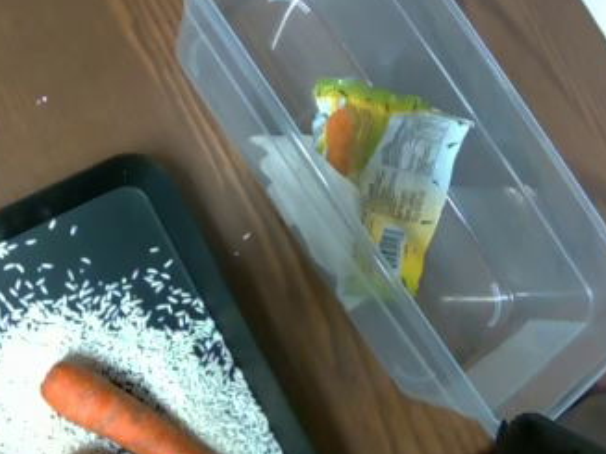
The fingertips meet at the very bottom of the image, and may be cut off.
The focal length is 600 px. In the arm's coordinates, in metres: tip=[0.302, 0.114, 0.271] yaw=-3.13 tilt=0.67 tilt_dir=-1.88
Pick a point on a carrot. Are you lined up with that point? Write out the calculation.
Carrot: pixel (82, 393)
Spot straight below the gripper: (99, 368)
Offset right in the image ≈ -0.010 m
Offset up in the image ≈ -0.013 m
Image right, in the arm's axes = (cos(yaw), sin(yaw)) = (cos(-3.13), sin(-3.13)) = (-1.000, -0.012)
Image up, in the arm's axes = (-sin(yaw), cos(yaw)) = (0.012, -1.000)
Move = offset right × image right + offset up × image up = -0.010 × (-1.000, -0.012) + (-0.013) × (0.012, -1.000) = (0.010, 0.013) m
New position = tip + move = (0.302, 0.114) + (0.010, 0.013) = (0.312, 0.127) m
Distance to move = √(0.010² + 0.013²) = 0.016 m
Lined up (within 0.02 m)? 0.016 < 0.02, so yes
